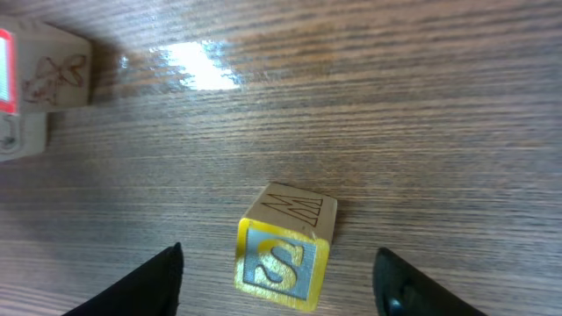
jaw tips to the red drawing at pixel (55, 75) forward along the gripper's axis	4.1 cm
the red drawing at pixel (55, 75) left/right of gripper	Left
